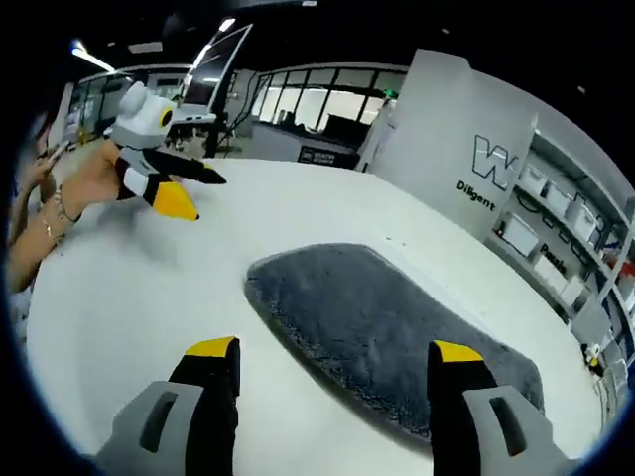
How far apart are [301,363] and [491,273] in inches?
23.43

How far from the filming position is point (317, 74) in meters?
3.601

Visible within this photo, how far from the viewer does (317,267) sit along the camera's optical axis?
22.2 centimetres

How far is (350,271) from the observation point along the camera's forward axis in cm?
23.5

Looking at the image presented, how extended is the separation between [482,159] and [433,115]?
793 millimetres

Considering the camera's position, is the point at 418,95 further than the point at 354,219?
Yes

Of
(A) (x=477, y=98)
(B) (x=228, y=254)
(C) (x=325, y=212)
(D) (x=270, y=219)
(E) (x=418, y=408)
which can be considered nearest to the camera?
(E) (x=418, y=408)

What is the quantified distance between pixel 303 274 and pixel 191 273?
114 mm

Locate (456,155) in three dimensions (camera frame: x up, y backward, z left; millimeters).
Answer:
(1084, -1967, -1498)

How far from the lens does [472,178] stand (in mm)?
1915

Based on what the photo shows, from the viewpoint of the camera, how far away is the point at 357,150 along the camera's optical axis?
243.0 centimetres

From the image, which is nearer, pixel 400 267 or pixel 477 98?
pixel 400 267

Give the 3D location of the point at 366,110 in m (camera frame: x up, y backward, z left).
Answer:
(2.443, -3.136, -0.664)

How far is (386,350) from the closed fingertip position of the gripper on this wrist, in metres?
0.056

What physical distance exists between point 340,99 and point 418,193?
2.631 metres

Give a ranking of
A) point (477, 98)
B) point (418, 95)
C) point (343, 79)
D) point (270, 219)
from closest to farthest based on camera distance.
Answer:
point (270, 219), point (477, 98), point (418, 95), point (343, 79)

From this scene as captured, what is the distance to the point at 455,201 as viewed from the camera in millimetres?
2124

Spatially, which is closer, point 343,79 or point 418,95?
point 418,95

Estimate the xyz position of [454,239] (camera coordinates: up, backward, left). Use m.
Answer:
(0.026, -0.596, -0.407)

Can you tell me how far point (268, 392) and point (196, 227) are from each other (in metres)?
0.216

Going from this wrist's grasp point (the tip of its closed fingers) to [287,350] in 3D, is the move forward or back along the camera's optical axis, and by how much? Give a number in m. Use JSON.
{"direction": "forward", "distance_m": 0.022}

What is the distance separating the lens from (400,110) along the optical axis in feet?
7.043

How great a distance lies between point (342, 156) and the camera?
7.840 feet

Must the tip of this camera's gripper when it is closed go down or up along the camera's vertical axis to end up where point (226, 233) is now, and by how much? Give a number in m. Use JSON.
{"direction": "up", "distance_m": 0.073}

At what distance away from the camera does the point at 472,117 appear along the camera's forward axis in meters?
1.675

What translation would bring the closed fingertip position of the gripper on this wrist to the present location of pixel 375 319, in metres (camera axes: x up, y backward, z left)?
(-0.012, -0.056, -0.032)

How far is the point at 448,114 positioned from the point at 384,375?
2.772 meters
